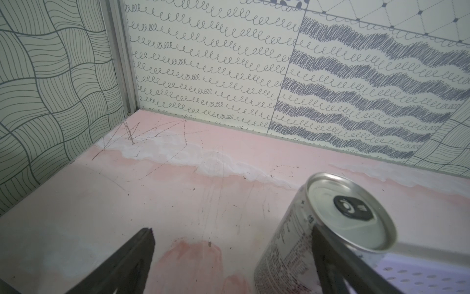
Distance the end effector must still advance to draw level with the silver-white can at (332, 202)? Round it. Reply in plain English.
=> About 0.02 m.
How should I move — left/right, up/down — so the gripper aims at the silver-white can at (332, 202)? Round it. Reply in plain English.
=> Slide 0.07 m to the right and 0.01 m up.
